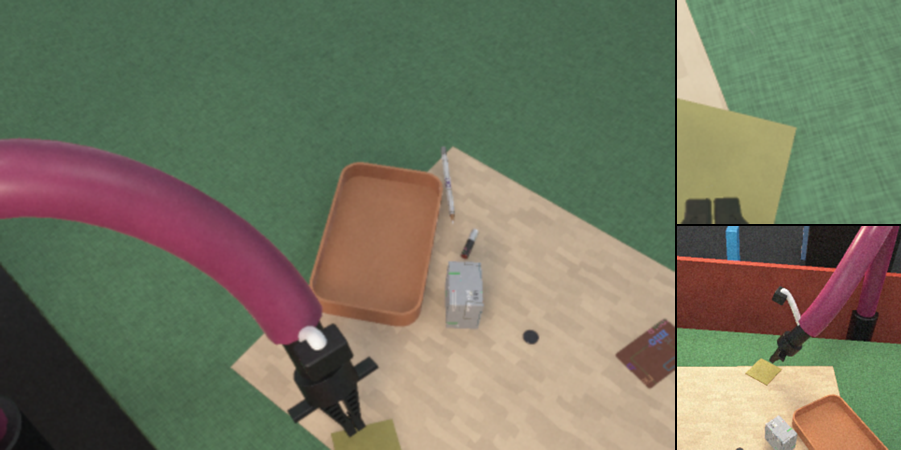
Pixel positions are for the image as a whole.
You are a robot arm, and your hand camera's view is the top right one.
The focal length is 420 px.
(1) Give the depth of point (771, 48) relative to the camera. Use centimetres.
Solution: 23.5 centimetres
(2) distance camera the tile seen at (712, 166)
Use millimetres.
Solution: 213 millimetres
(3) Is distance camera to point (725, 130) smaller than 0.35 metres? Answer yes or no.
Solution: Yes
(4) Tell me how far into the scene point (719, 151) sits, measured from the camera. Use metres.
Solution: 0.215 metres
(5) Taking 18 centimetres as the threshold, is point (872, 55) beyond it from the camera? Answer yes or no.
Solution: Yes
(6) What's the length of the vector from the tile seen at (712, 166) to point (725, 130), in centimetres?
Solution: 2.0 centimetres
